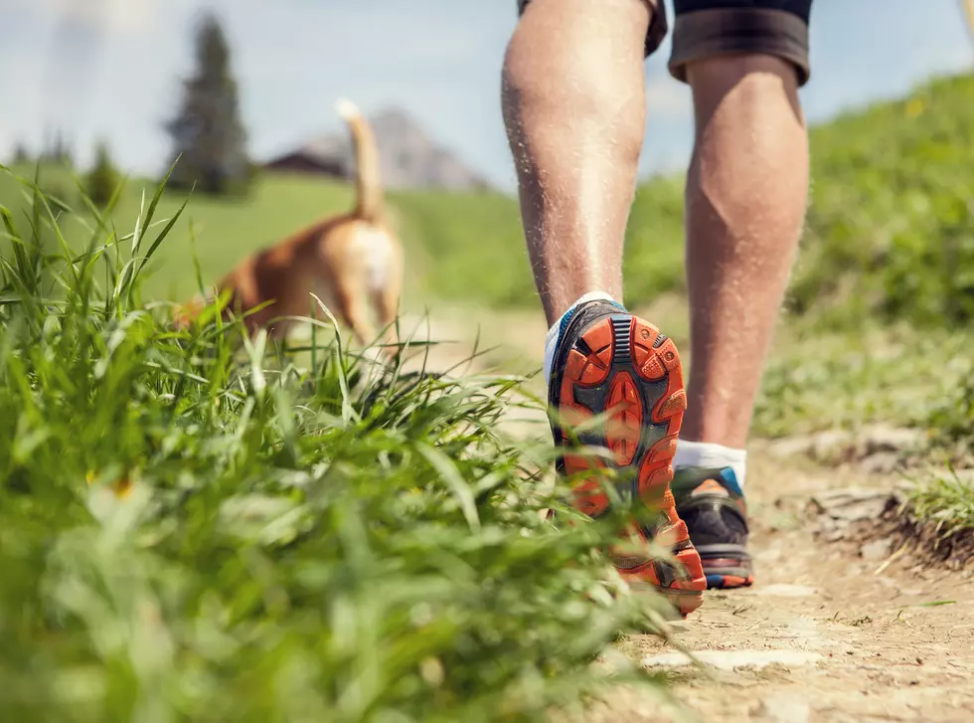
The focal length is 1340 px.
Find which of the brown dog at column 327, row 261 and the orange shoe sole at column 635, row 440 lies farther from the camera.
brown dog
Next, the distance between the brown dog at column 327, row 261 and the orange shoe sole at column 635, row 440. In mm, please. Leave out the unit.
1675
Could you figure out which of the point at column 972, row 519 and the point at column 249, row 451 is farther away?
point at column 972, row 519
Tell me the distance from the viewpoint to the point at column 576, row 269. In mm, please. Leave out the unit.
1122
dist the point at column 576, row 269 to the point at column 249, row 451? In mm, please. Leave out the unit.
317
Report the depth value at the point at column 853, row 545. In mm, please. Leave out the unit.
1300
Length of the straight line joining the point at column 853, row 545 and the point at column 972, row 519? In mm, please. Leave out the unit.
121
